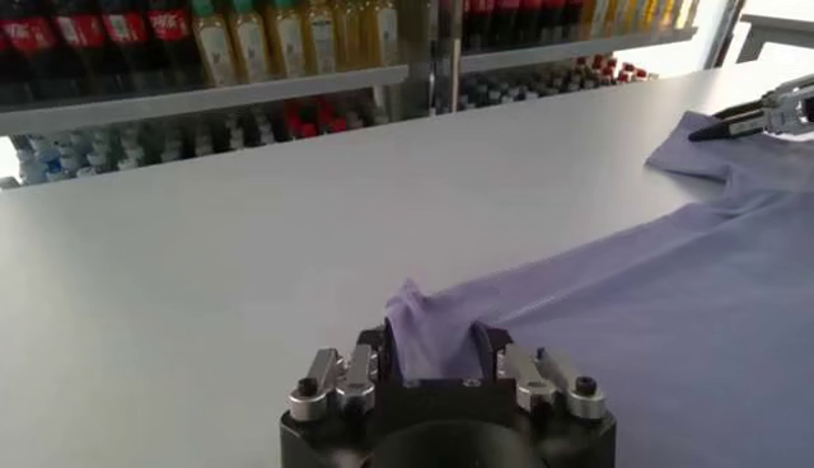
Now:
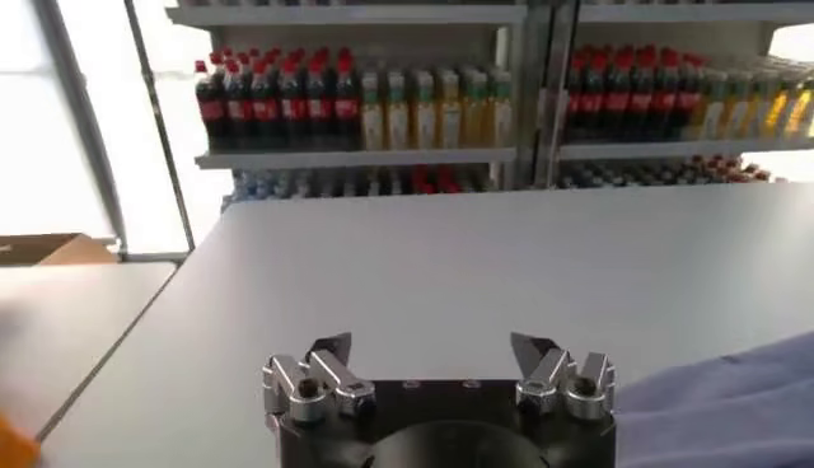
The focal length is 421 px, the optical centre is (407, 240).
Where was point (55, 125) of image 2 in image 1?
out of view
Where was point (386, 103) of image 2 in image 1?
[228, 15]
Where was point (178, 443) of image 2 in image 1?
out of view
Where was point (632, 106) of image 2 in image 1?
[525, 3]
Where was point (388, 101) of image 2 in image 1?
[231, 11]
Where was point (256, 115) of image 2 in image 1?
[14, 45]
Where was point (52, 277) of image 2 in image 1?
out of view
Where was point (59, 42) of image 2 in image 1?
out of view
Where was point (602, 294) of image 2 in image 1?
[649, 251]
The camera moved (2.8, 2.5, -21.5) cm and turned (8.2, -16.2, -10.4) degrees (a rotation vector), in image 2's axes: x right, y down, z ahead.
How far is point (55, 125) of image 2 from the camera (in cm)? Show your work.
Same point in image 1: out of view, so can't triangulate
Estimated depth ≈ 168.1 cm
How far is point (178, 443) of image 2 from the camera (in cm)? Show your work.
Same point in image 1: out of view, so can't triangulate
Estimated depth ≈ 28.4 cm
